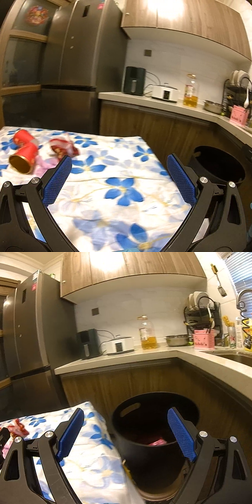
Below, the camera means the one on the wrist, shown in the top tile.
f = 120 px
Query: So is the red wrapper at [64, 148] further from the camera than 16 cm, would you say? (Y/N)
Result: Y
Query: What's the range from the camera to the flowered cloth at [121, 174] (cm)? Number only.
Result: 30.2
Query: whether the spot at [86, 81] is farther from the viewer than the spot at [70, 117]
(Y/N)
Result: N
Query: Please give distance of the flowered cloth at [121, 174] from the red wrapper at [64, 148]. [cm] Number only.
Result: 17.0
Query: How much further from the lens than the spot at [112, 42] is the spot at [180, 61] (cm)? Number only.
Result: 26.4
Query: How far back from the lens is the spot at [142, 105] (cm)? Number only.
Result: 88.8
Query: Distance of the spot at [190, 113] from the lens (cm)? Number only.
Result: 77.7
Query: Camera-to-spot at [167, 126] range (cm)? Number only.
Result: 87.1
